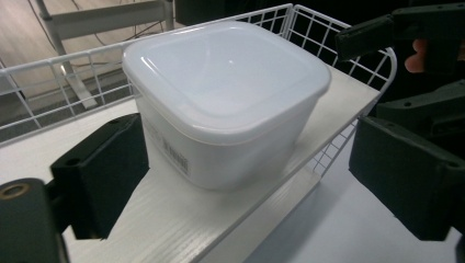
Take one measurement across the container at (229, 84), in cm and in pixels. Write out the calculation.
Actual size ~ 13.0 cm
Opposite edges: (152, 139), (285, 40)
Size in the image = sqrt((285 - 152)**2 + (139 - 40)**2) = 166 px
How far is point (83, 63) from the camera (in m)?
1.684
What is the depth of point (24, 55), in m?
1.616
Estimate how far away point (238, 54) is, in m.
0.181
